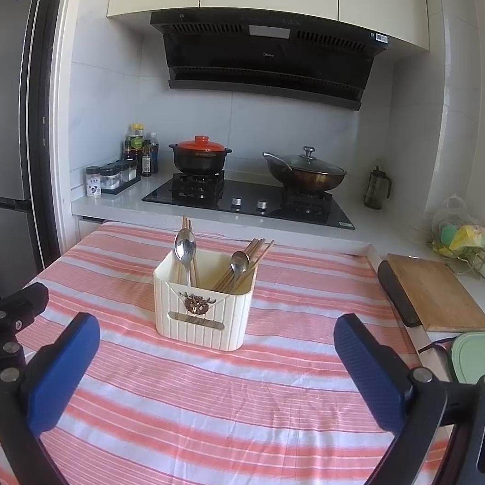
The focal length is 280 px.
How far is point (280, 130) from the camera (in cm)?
126.0
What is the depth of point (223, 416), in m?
0.337
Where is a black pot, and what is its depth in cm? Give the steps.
Pixel: (191, 161)
Edges: (173, 158), (224, 162)
Size in pixels = √((224 - 173)² + (162 - 158)²) = 51 px
Real size ≈ 19.8 cm
Depth = focal length · real size / size in pixels = 280 · 19.8 / 51 = 108.7 cm
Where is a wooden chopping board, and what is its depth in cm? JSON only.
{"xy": [442, 303], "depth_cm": 46.5}
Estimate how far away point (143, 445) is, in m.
0.279
